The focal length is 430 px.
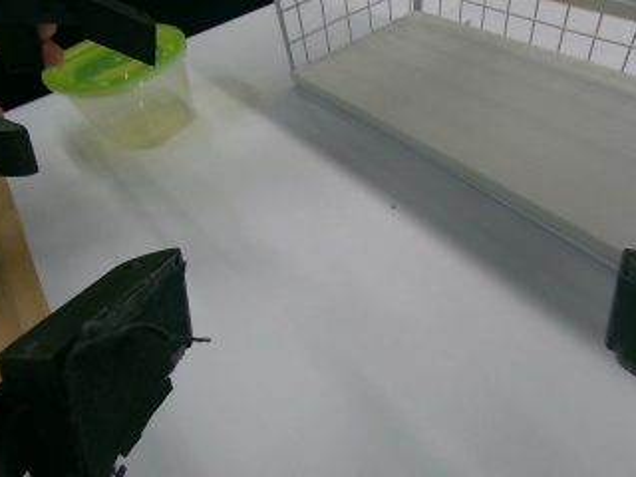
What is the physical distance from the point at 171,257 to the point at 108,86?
27.6cm

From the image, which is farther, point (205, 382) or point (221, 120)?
point (221, 120)

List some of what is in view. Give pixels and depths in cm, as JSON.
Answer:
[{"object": "tub", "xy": [124, 86], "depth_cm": 31.2}]

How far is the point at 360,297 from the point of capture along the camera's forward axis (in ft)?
0.76

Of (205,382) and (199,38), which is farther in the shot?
(199,38)

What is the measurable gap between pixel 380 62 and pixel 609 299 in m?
0.26

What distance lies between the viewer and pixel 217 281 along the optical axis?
0.26m

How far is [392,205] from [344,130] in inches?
3.56

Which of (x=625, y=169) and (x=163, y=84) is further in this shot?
(x=163, y=84)

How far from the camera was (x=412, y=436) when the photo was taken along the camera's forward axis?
18.1cm

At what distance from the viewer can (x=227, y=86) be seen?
0.41 meters

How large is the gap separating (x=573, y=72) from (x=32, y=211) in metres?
0.41

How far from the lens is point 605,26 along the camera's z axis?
362 millimetres

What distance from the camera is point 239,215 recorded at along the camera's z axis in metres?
0.29

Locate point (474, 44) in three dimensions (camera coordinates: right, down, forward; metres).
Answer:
(0.132, -0.163, 0.351)

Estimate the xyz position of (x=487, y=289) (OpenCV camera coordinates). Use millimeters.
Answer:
(89, 26, 218)

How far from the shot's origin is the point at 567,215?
216 millimetres

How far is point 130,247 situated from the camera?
288 millimetres
